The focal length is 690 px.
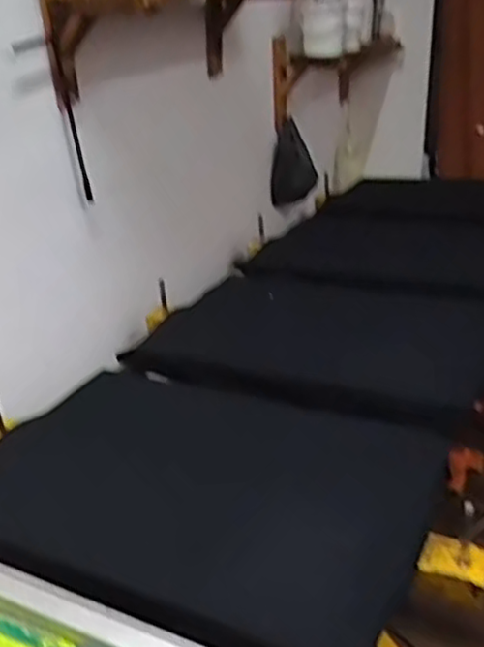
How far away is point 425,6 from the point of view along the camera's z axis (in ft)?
7.41

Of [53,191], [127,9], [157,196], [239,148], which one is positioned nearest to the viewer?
[127,9]

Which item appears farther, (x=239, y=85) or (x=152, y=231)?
(x=239, y=85)

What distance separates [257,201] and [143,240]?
19.90 inches

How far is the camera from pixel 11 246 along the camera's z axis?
1.25 meters

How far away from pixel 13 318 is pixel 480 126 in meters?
1.61

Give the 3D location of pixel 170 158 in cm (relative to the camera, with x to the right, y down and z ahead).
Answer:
(-17.4, -40.1, 169.1)

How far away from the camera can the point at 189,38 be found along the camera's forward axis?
160.8 cm

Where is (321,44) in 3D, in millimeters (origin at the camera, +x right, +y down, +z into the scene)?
(217, -760, 1912)

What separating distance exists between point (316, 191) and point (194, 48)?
65.8 centimetres

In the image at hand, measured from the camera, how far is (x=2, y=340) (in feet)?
4.03

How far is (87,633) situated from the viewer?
67.0 cm

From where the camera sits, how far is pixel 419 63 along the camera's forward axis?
7.417ft

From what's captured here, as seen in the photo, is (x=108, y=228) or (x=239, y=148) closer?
(x=108, y=228)

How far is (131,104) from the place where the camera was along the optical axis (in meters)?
1.57

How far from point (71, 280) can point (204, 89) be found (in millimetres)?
653

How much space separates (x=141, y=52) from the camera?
5.068 feet

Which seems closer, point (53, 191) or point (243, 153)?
point (53, 191)

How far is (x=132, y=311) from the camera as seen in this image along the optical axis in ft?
4.72

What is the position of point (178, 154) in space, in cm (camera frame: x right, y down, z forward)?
(-15.6, -41.4, 170.4)

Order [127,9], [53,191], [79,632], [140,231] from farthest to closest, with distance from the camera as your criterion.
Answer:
[140,231]
[53,191]
[127,9]
[79,632]

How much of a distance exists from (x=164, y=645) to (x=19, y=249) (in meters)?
0.82

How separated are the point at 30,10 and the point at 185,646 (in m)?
1.02
